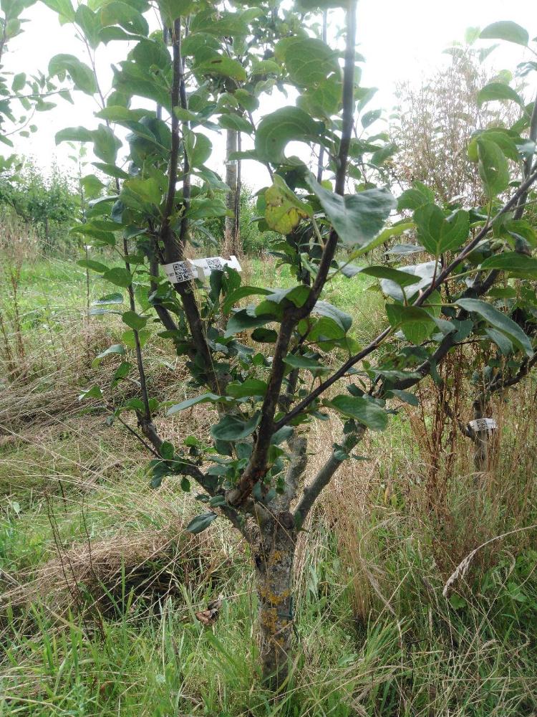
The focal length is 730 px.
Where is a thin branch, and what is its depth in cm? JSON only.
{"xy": [323, 478], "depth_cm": 125.8}
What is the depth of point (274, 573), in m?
1.27
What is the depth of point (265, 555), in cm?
126.4
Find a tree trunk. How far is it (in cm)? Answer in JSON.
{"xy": [276, 596], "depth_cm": 126.2}
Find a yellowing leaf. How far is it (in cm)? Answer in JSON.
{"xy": [283, 207], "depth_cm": 81.0}
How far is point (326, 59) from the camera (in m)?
0.80
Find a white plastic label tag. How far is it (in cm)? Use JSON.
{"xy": [197, 268], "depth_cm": 110.3}
